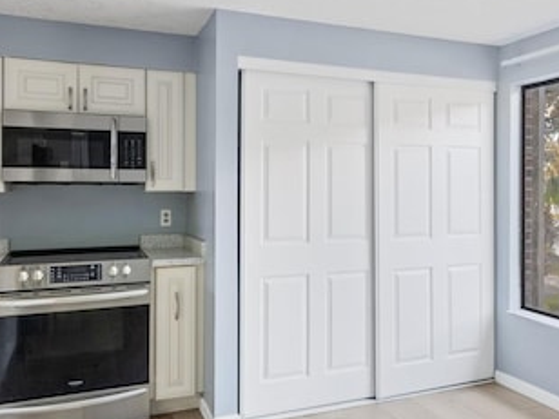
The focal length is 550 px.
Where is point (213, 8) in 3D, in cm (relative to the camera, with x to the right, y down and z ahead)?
(-37, -115, 308)

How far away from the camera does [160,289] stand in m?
3.39

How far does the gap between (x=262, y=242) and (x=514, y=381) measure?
79.5 inches

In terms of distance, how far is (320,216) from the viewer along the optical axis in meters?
3.38

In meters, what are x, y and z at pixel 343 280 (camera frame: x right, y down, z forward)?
(0.42, 0.44, 3.45)

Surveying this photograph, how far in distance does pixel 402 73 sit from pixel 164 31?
1.59m

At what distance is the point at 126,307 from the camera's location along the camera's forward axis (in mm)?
3259

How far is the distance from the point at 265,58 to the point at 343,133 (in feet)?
2.21

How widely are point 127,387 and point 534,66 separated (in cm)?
326

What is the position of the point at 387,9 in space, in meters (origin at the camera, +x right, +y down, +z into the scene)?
(0.63, -1.15, 3.06)

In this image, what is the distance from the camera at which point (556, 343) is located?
11.0 ft

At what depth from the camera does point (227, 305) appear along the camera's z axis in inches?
126

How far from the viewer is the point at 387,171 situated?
3.51 m

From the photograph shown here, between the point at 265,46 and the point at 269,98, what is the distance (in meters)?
0.31

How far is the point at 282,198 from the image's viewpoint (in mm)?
3282

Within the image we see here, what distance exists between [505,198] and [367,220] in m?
1.08

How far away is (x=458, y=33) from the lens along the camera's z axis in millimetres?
3497

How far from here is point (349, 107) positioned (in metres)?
3.42
